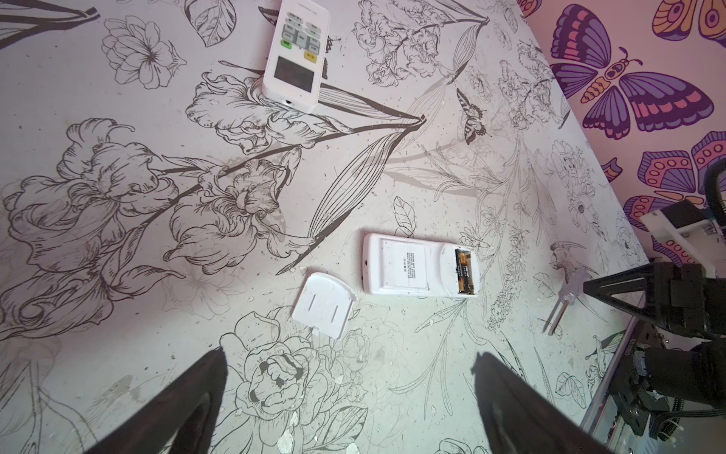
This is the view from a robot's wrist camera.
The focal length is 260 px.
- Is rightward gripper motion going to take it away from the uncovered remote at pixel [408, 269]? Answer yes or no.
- No.
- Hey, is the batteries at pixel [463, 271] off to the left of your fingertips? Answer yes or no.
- No.
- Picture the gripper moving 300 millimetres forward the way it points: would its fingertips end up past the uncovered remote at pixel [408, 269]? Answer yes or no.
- Yes.
